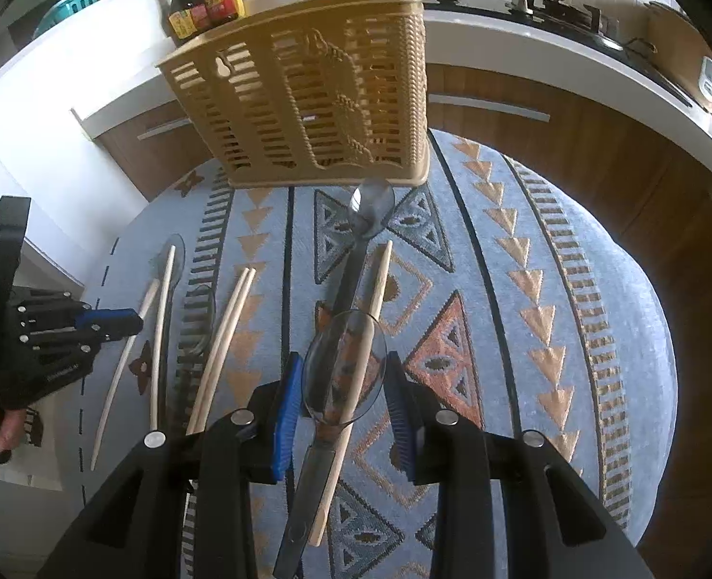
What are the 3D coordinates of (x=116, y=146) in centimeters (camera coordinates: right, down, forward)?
(-47.3, -28.8, 38.8)

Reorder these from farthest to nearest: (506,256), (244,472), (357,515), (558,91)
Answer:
1. (558,91)
2. (506,256)
3. (357,515)
4. (244,472)

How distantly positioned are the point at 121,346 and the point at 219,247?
0.131 metres

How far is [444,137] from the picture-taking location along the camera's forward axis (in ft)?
0.790

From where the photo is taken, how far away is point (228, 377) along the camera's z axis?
0.567ft

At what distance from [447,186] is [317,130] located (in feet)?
0.353

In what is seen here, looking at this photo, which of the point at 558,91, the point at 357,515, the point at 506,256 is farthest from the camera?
the point at 558,91

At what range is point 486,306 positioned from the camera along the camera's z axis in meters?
0.169

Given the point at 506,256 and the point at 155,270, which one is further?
the point at 155,270

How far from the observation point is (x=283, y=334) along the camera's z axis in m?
0.181

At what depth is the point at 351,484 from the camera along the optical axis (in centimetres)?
13.6

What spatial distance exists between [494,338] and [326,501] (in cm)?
13.4

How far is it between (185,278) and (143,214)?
0.144m

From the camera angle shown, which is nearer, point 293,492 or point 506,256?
point 293,492

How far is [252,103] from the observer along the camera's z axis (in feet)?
0.542

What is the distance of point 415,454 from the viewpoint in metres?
0.067

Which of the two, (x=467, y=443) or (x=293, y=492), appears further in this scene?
(x=293, y=492)

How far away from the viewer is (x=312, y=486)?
0.136 meters

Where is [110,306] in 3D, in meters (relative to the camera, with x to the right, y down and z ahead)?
(-0.246, 0.017, 0.220)

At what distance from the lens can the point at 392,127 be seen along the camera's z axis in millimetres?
174

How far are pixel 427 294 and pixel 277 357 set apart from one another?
0.100 metres

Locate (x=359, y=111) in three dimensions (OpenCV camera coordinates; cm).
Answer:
(0.3, -11.4, 16.4)

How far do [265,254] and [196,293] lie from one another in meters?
0.064
